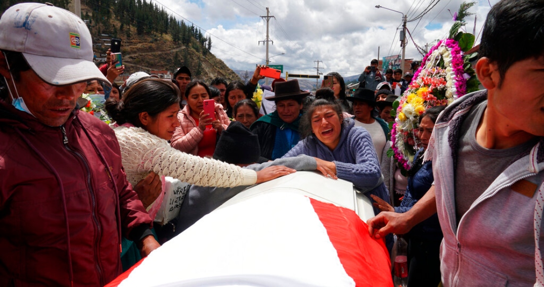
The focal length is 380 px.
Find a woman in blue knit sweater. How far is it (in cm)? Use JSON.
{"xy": [341, 147], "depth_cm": 224.6}
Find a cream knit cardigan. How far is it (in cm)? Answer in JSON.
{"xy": [174, 162], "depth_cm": 167.9}
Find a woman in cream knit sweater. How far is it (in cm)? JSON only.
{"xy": [155, 134], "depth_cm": 176.0}
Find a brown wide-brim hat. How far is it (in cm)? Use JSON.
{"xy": [287, 91], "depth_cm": 303.6}
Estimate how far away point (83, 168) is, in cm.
127.7
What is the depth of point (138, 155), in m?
1.653
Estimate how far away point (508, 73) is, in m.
1.085
